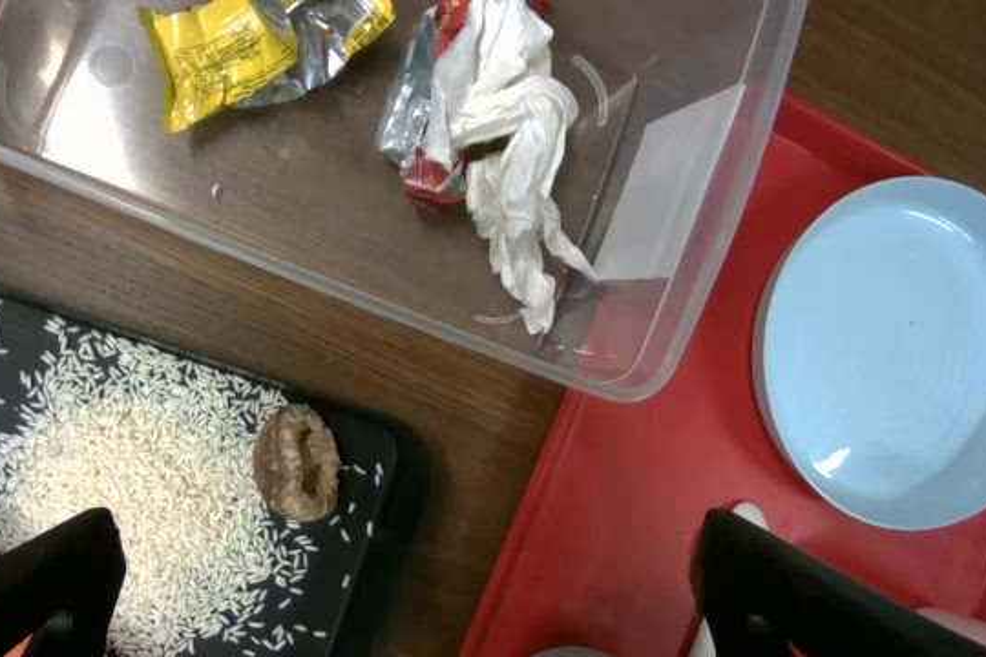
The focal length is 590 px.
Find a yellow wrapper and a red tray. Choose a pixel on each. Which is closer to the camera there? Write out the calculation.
Yellow wrapper: pixel (223, 42), depth ~ 25.0 cm
Red tray: pixel (645, 462), depth ~ 30.7 cm
Comparison: 25.0 < 30.7
Closer to the camera: yellow wrapper
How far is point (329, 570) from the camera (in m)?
0.283
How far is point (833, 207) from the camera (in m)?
0.303
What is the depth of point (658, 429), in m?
0.308
